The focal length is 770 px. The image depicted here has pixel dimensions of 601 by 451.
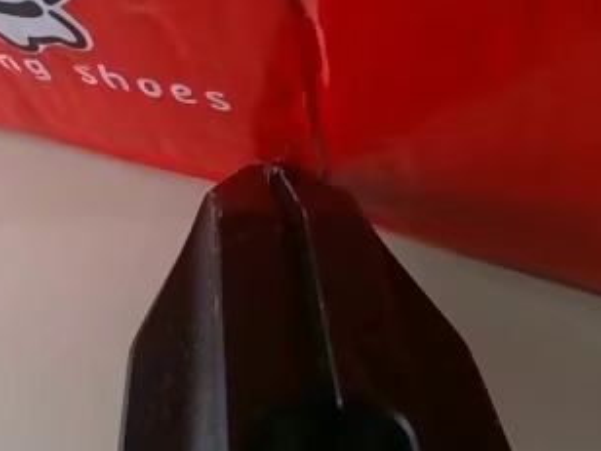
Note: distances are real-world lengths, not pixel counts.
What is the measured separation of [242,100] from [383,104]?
0.71 inches

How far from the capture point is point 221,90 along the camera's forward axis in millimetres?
92

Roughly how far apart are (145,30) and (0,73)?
1.37 inches

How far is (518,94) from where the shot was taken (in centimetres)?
7.5

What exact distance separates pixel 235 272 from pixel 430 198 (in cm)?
3.4

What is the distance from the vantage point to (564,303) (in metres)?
0.102

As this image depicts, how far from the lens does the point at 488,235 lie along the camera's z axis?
0.314ft

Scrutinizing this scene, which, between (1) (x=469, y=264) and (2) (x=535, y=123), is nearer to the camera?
(2) (x=535, y=123)

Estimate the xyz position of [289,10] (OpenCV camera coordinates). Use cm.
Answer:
(-0.1, -2.2, 7.6)

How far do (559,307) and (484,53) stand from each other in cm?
4.2

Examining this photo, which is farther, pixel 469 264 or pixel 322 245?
pixel 469 264

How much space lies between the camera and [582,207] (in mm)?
83

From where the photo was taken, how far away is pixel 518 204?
0.088 m

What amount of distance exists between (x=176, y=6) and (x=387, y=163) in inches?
1.19

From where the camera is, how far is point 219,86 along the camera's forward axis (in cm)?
9.1

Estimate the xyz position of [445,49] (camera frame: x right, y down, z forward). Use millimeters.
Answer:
(14, -17, 74)

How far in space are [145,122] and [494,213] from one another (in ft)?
0.155

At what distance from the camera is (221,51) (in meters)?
0.085

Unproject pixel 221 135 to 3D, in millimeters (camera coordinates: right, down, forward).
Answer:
(-10, -12, 100)

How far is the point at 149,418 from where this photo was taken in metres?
0.061
